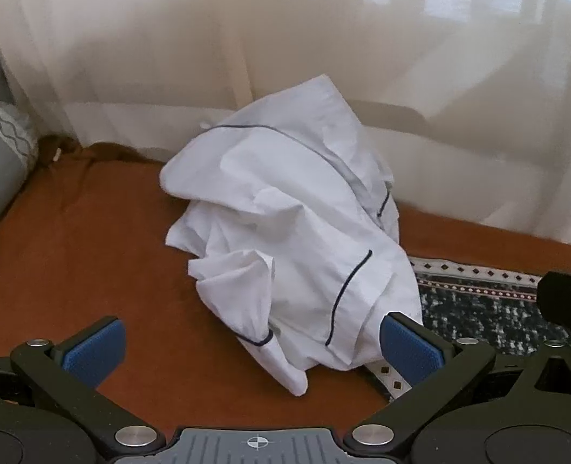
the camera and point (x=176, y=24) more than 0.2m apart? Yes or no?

Yes.

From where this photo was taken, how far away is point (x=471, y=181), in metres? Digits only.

0.504

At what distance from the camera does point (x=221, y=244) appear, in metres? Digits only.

0.401

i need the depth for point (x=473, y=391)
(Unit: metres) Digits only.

0.083

